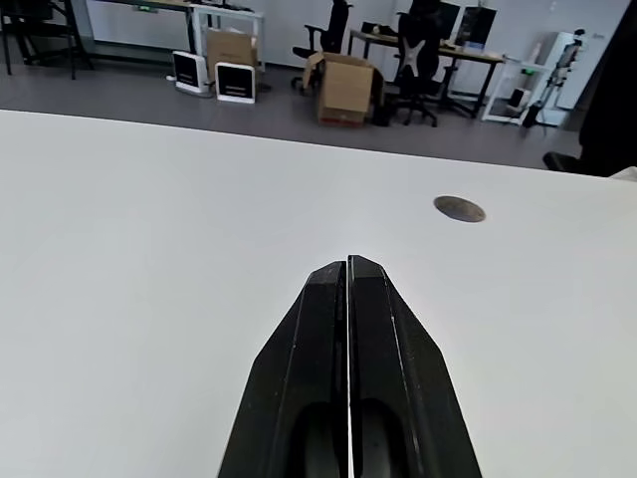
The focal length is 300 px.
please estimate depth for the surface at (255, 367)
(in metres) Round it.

0.06 metres

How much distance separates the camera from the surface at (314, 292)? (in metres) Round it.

0.08 metres

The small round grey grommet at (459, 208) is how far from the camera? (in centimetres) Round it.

38 centimetres

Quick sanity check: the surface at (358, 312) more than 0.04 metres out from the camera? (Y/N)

Y

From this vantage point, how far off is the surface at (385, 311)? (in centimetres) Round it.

7 centimetres

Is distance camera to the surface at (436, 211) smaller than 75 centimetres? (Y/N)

Y

